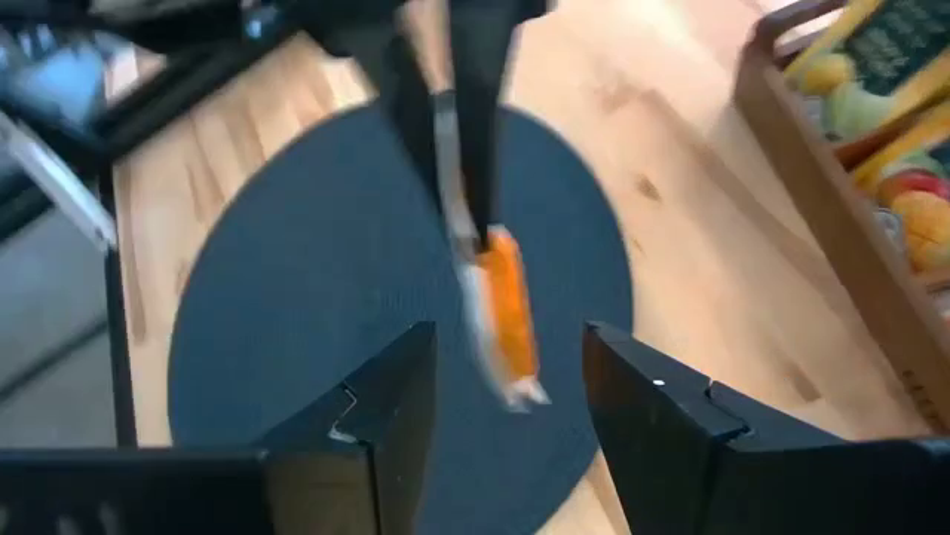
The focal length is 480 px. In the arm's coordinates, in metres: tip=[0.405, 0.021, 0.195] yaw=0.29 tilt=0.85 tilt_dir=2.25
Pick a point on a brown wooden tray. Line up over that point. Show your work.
Brown wooden tray: pixel (909, 329)
Going straight down, the gripper lands at: (627, 422)
Offset right in the image ≈ 0.136 m
Offset up in the image ≈ 0.035 m
Image right, in the arm's axes = (cos(yaw), sin(yaw)) = (cos(0.29), sin(0.29)) = (0.958, 0.286)
Image up, in the arm's axes = (-sin(yaw), cos(yaw)) = (-0.286, 0.958)
Move = offset right × image right + offset up × image up = 0.136 × (0.958, 0.286) + 0.035 × (-0.286, 0.958) = (0.120, 0.072) m
Goal = tip + move = (0.405, 0.021) + (0.120, 0.072) = (0.525, 0.093) m
Length of the move = √(0.120² + 0.072²) = 0.140 m
Lined up before the move (within 0.02 m)? 0.140 ≥ 0.02, so no
